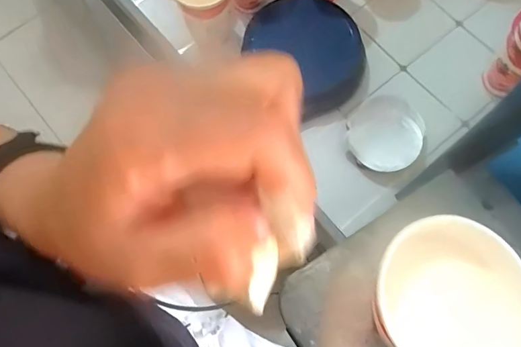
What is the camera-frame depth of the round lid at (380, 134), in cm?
46.9
